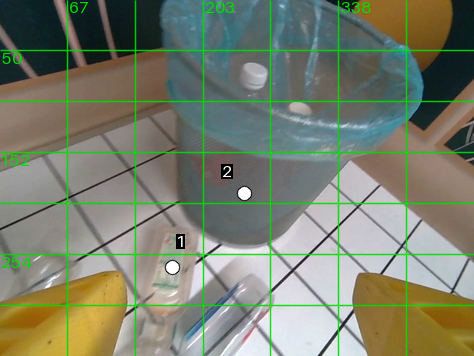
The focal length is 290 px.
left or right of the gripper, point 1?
left
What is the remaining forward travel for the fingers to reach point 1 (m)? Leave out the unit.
0.202
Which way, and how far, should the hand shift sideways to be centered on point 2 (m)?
0.007 right
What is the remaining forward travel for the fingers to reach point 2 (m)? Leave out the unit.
0.215
